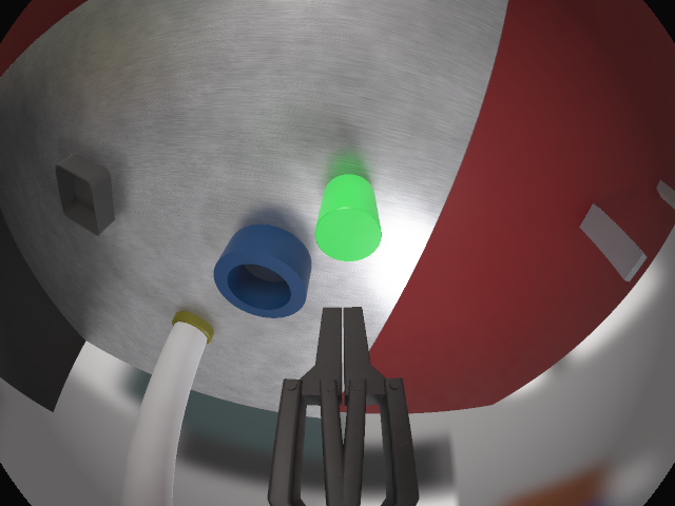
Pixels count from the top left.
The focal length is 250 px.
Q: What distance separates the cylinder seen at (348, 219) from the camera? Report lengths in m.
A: The cylinder seen at (348, 219) sits about 0.182 meters away.
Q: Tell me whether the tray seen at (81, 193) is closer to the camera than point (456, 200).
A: yes
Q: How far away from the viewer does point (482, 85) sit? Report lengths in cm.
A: 15.9 centimeters.
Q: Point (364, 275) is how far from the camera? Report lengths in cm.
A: I'd say 31.1 centimeters.
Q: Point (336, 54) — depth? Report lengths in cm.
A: 15.6 centimeters from the camera.
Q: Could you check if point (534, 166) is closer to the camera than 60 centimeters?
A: no
